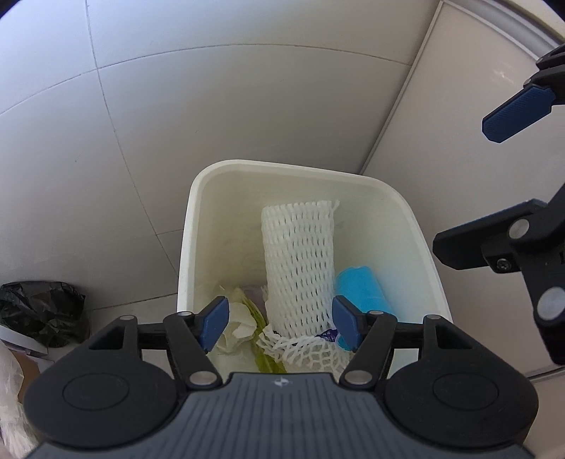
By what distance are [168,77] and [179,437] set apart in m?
0.342

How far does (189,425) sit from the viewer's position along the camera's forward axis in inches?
1.57

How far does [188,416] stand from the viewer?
42mm

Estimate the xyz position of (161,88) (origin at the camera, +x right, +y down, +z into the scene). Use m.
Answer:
(-0.151, -0.188, 0.260)

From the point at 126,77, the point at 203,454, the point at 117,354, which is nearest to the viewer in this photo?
the point at 203,454

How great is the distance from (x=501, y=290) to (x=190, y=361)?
406 mm

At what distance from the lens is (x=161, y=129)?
1.004 ft

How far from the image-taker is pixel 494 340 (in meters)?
0.278

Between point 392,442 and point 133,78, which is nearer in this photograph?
point 392,442

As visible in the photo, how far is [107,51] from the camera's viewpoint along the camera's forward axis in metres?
0.182

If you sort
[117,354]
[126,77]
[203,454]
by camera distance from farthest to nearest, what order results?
1. [126,77]
2. [117,354]
3. [203,454]

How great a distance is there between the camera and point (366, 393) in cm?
5.0

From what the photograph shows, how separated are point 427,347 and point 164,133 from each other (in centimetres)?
37.0

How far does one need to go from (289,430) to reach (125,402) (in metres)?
0.037

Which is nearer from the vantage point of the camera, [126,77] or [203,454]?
[203,454]

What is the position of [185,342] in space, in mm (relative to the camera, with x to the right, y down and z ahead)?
(-31, 33, 74)

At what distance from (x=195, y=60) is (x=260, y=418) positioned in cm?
34.2

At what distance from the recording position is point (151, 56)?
0.218 metres

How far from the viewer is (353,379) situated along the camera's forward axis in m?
0.056

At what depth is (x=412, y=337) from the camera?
8.5 centimetres

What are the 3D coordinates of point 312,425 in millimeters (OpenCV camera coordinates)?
(6, 37, 42)

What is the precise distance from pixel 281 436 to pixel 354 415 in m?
0.016

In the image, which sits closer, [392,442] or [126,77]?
[392,442]
